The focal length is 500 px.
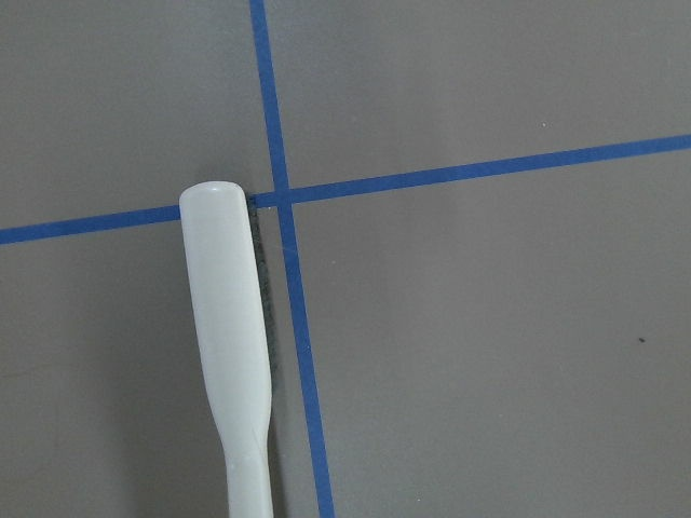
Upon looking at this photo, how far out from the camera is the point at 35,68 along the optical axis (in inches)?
13.11

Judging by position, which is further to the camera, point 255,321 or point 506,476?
point 506,476

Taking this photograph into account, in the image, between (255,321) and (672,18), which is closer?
(255,321)

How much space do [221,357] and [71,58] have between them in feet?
0.743

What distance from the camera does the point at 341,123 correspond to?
0.340 m

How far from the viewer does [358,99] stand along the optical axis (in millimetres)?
341

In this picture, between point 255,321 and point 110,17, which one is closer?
point 255,321

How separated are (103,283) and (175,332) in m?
0.058

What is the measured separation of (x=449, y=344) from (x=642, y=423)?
0.479 ft

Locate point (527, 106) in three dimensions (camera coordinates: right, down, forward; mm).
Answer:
(125, -105, 346)

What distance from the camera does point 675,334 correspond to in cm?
34.7

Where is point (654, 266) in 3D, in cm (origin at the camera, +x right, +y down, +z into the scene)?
(21.5, 0.6, 34.7)

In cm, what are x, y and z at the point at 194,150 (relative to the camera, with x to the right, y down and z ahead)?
(-10.2, -7.2, 33.6)

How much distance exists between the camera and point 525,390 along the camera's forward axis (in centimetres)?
34.2

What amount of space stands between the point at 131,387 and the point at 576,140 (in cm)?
34.6

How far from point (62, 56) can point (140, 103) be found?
61mm

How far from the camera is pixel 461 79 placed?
344 mm

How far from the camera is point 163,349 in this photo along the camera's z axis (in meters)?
0.333

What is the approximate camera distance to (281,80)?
1.114 feet

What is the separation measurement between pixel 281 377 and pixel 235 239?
0.104 metres

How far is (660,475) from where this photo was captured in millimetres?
344
